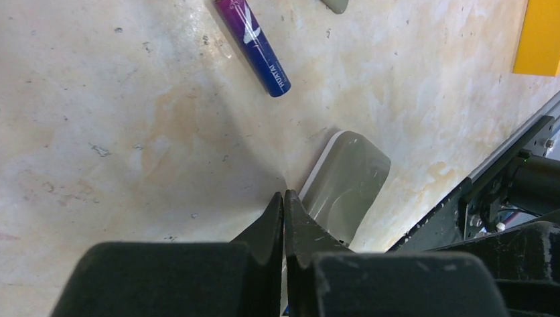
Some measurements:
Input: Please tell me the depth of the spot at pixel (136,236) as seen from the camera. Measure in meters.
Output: Somewhere near 0.12 meters.
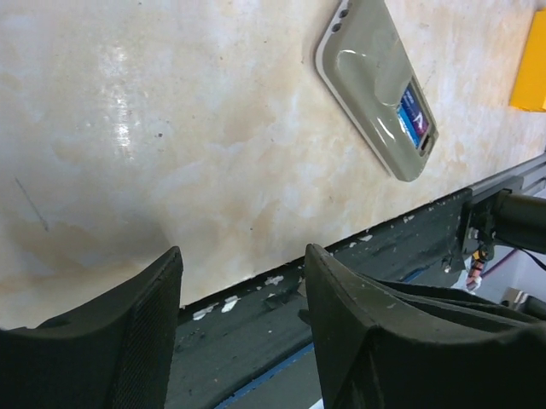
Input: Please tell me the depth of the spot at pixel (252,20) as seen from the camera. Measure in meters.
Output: Somewhere near 0.15 meters.
